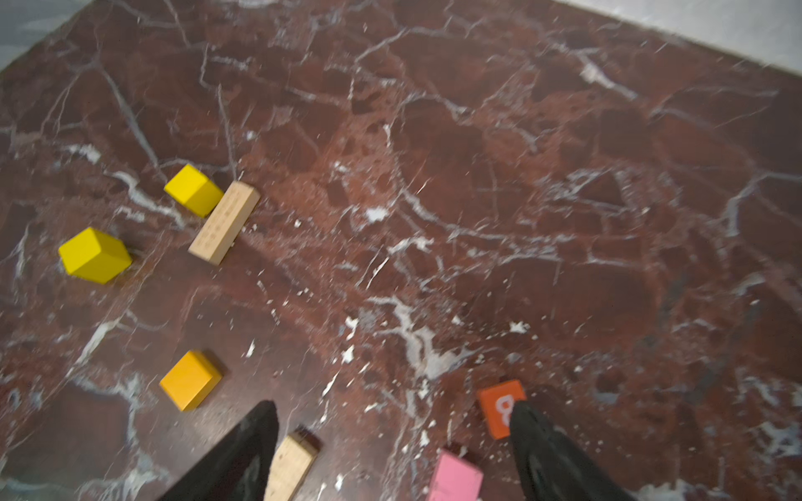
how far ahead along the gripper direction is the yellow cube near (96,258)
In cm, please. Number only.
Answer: 15.9
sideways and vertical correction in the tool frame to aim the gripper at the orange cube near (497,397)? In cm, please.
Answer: right by 7.9, then down by 9.4
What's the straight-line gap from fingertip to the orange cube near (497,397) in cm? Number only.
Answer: 14.5
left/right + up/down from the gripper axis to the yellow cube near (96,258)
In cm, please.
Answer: left by 25.4, then down by 2.7
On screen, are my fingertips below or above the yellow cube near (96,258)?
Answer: below
